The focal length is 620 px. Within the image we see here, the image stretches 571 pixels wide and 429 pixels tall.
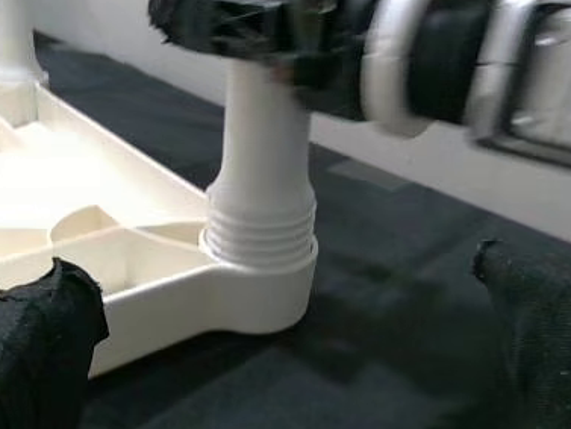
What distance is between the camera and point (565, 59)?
17.9cm

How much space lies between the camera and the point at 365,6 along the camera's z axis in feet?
0.677

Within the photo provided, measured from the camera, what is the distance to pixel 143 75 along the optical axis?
0.686 meters

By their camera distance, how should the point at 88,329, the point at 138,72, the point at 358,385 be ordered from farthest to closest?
1. the point at 138,72
2. the point at 358,385
3. the point at 88,329

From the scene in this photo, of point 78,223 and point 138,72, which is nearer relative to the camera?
point 78,223

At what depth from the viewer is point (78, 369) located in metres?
0.088

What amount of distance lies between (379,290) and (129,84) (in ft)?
1.395

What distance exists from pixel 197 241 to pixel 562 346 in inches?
9.09

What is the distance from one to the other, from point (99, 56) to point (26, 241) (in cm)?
49.2

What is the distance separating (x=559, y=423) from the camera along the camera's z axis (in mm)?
82

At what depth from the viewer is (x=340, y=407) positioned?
0.246 metres

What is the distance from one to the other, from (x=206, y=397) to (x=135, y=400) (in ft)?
0.092

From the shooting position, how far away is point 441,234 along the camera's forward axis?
0.398m

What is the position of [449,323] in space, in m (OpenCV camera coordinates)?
(0.080, 0.054, 0.306)

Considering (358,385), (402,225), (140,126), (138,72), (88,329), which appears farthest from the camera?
(138,72)

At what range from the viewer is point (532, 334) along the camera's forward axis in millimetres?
90

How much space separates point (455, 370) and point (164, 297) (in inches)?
5.16

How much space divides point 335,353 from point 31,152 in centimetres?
27.4

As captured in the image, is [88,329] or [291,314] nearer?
[88,329]

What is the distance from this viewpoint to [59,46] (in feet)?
2.514

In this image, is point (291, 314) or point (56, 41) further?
point (56, 41)

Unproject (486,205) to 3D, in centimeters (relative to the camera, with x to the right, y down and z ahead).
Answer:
(15.3, -0.7, 47.9)

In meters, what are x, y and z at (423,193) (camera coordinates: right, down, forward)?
(0.099, -0.015, 0.453)
